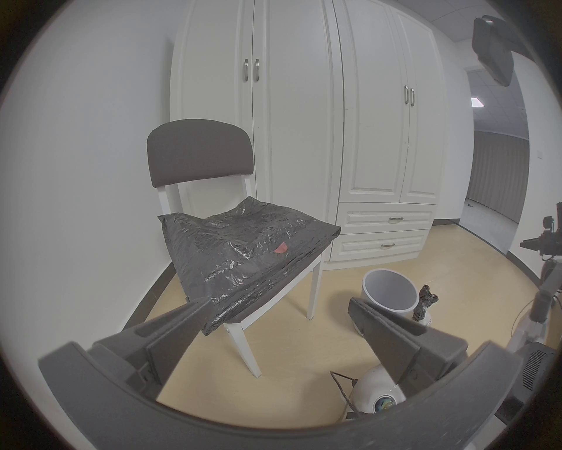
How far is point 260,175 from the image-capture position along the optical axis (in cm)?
65.8

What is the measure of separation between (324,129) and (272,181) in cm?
33.3

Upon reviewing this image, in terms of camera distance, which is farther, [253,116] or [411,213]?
[411,213]

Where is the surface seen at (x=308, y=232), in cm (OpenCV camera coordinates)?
(7.1, 1.8, 38.1)

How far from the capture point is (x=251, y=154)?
0.584 metres

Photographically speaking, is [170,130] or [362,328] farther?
[170,130]

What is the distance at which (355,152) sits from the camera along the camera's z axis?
0.623m

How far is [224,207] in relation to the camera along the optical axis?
71.9 cm

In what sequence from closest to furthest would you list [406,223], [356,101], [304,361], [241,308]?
[241,308] < [304,361] < [356,101] < [406,223]

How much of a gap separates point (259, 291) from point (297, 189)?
1.799 feet

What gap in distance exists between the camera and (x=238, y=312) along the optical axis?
0.203 m

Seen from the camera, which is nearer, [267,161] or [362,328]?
[362,328]

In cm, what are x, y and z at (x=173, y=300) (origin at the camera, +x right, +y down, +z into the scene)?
(-59.5, 41.7, 67.9)

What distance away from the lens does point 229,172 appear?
0.530 meters

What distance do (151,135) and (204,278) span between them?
0.418m

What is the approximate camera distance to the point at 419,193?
0.714m

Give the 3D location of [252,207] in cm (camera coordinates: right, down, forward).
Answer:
(-10.4, -6.7, 56.5)

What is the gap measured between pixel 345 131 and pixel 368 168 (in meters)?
0.211

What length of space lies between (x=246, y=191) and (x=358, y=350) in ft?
2.645

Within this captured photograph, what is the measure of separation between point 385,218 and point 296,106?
0.746 m

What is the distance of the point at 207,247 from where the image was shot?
0.879 ft

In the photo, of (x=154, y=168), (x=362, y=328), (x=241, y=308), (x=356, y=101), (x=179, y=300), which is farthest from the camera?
(x=179, y=300)

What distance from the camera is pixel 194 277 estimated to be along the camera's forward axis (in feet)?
0.730
